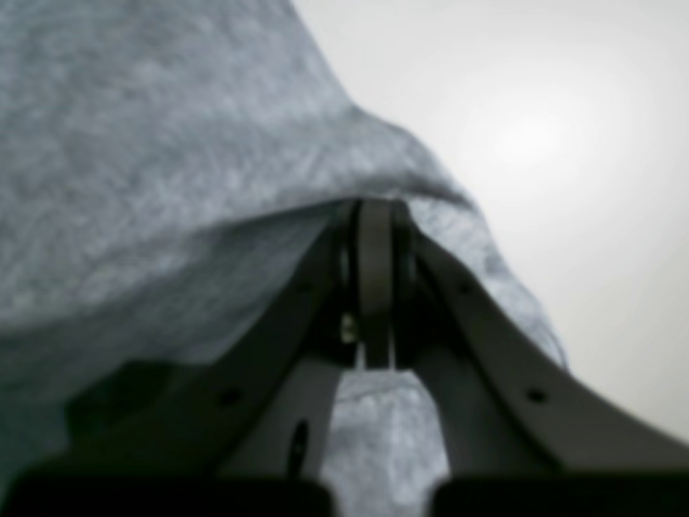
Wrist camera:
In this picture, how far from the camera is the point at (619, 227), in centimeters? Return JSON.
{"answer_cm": 12.1}
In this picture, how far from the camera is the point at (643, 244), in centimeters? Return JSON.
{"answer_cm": 12.4}
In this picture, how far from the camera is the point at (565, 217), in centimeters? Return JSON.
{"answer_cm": 11.8}
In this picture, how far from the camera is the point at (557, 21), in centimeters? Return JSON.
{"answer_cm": 10.4}
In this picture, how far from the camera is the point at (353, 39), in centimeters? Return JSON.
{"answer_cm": 10.4}
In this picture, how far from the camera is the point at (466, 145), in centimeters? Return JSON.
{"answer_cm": 10.9}
